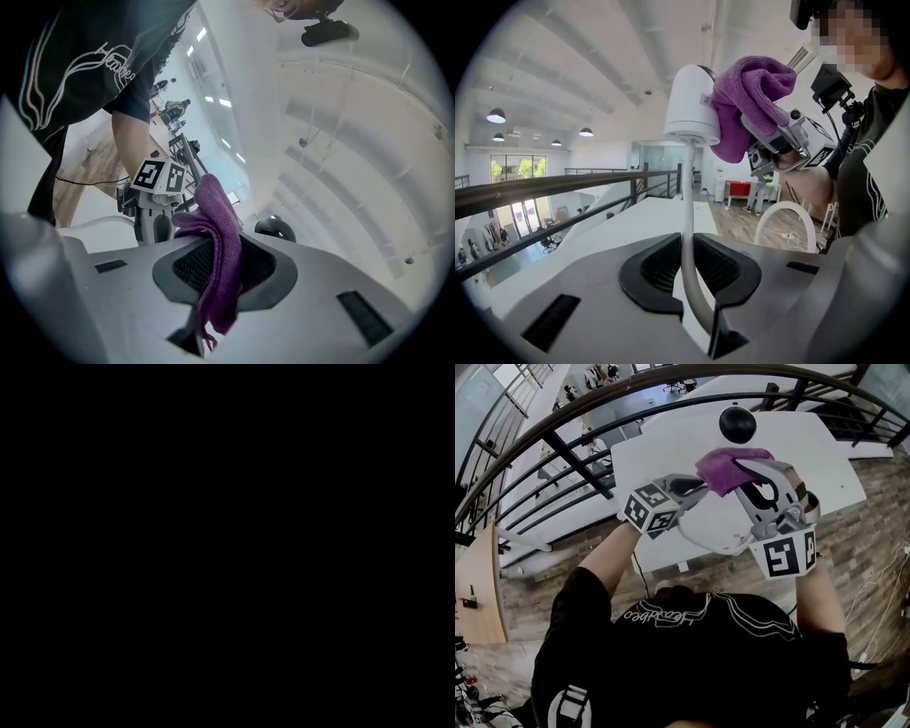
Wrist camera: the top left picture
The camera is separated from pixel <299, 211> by 4627mm.
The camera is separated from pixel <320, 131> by 2087mm.
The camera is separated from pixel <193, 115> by 6023mm.
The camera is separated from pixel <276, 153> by 4058mm.
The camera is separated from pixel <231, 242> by 87mm.
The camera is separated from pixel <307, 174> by 3426mm.
